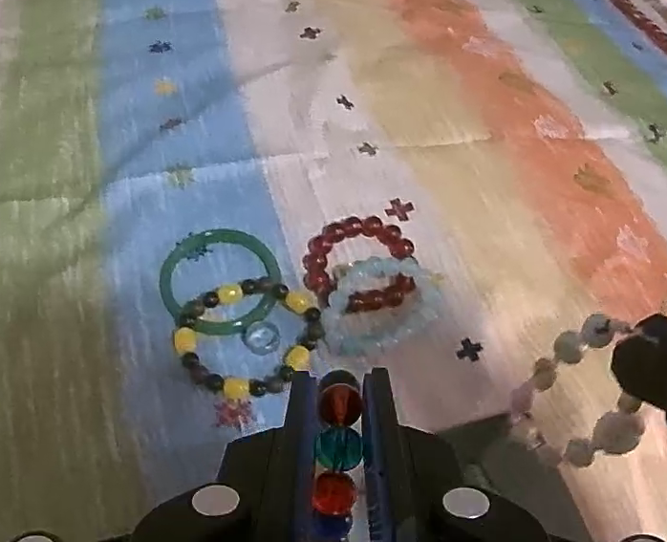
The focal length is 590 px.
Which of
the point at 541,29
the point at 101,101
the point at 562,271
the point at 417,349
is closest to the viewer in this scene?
the point at 417,349

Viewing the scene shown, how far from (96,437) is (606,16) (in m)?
0.793

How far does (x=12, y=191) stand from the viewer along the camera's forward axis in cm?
36.7

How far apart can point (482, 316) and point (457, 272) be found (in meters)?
0.036

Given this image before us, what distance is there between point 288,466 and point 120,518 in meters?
0.211

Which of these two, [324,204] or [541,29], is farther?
[541,29]

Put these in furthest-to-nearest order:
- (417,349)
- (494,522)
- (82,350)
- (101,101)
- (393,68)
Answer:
(393,68)
(101,101)
(417,349)
(82,350)
(494,522)

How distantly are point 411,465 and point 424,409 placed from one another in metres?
0.238

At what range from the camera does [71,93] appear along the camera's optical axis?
0.436 metres

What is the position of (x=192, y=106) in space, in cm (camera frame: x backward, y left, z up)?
(-44.4, 11.2, 13.0)

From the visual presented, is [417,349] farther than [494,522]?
Yes

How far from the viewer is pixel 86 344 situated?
1.021 feet

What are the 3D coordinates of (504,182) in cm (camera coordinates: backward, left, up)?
(-44.3, -13.4, 6.9)

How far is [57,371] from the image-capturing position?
11.68 inches

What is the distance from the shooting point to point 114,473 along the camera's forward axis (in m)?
0.268

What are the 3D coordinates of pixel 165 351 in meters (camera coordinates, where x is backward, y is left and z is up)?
(-0.318, 0.094, -0.045)

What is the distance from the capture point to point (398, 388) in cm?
32.6

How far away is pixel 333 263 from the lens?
37.3 centimetres

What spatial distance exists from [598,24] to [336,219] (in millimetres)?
544

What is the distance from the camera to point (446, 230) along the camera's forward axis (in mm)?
402

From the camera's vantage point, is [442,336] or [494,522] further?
[442,336]

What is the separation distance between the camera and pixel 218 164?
1.341 ft

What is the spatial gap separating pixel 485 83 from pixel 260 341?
346 mm
